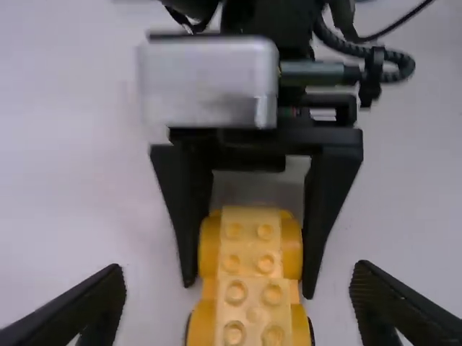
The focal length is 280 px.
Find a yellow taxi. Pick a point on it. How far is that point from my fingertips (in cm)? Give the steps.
Where the fingertips would meet: pixel (238, 277), depth ≈ 9.5 cm
Yellow taxi: pixel (253, 241), depth ≈ 13.9 cm
Forward = object depth − fingertip depth = 13.9 − 9.5 = 4.4 cm
Right of the fingertips ≈ 0.7 cm
Down from the fingertips ≈ -0.2 cm
Total distance = √(forward² + right² + down²) = √(4.4² + 0.7² + (-0.2)²) = 4.5 cm
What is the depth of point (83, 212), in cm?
19.3
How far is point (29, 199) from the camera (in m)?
0.199
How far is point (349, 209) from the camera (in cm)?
19.2
